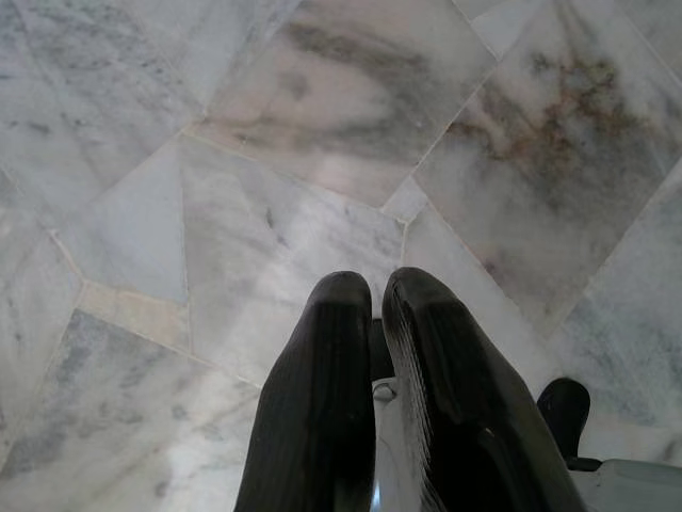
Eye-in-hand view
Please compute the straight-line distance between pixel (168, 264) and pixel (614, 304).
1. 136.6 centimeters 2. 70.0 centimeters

2. 70.0 centimeters

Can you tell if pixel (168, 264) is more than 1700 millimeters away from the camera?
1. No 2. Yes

1. No

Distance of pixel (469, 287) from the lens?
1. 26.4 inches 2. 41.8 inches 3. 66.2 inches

1. 26.4 inches

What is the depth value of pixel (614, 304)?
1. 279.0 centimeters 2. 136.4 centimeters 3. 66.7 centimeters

3. 66.7 centimeters

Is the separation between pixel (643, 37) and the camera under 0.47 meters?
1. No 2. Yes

1. No

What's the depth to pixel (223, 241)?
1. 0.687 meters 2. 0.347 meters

1. 0.687 meters

